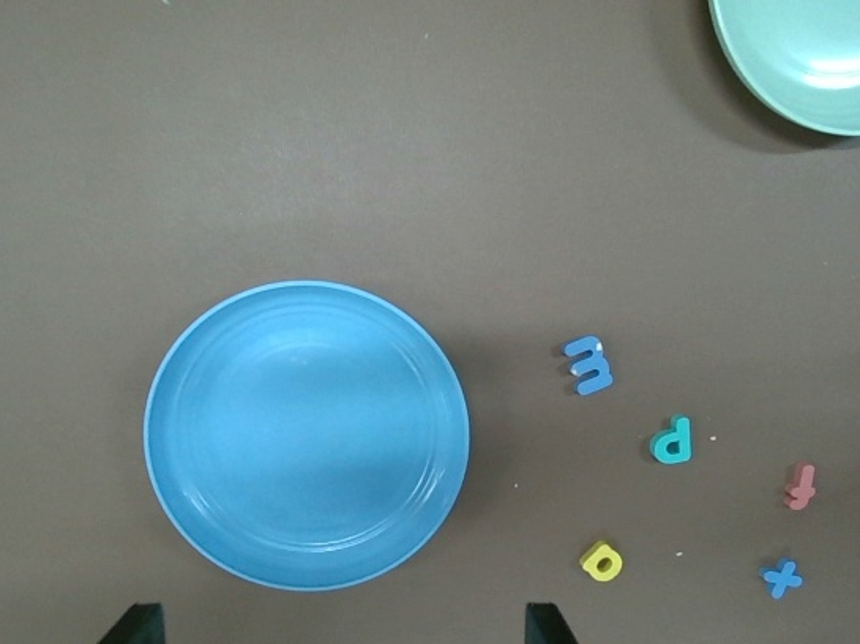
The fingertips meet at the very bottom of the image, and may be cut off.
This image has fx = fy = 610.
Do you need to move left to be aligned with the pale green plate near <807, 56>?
No.
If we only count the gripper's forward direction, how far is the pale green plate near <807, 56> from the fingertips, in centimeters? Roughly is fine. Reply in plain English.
The approach-axis offset between the TCP and the pale green plate near <807, 56> is 22 cm.
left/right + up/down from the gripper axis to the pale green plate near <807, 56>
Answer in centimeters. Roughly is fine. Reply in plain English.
The sideways and vertical offset from the gripper's axis to the pale green plate near <807, 56> is 26 cm to the right and 24 cm up.
